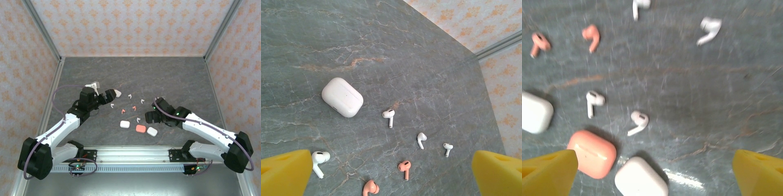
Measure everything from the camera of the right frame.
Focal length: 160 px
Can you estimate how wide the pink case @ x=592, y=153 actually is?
5.9 cm, roughly.

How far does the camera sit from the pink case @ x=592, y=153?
Around 18.2 cm.

